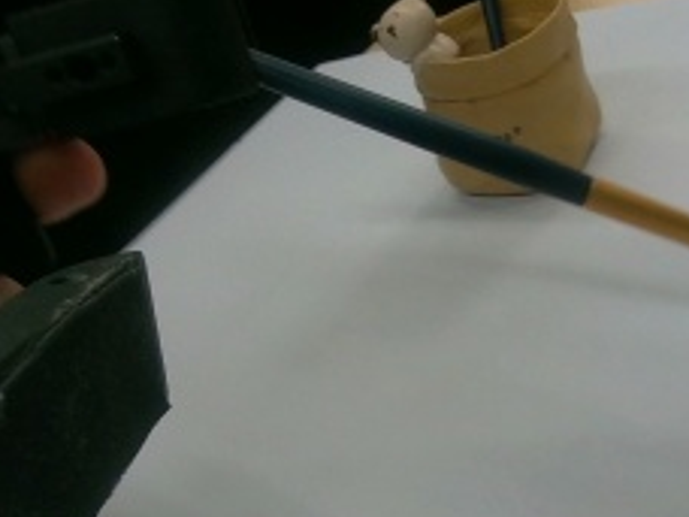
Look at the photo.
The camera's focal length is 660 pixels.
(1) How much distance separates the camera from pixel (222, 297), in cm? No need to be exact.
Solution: Around 40cm.
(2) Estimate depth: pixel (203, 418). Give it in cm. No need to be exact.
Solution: Around 32cm.
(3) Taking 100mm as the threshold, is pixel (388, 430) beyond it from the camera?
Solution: Yes.
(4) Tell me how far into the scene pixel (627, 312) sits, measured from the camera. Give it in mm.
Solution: Around 232mm.
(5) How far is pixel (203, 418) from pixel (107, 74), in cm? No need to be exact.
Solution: Around 22cm.
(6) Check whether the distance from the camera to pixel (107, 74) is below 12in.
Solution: Yes.
